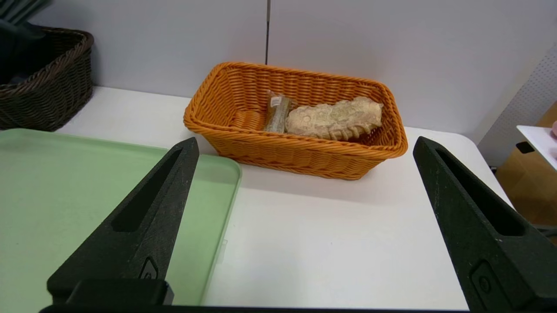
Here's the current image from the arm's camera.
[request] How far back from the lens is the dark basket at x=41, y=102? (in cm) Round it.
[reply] Around 41 cm.
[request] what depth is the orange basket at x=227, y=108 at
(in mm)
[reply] The orange basket at x=227, y=108 sits about 487 mm away.
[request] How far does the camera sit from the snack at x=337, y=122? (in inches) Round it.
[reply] Looks like 17 in.
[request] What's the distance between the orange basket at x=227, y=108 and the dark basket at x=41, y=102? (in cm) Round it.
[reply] approx 27 cm
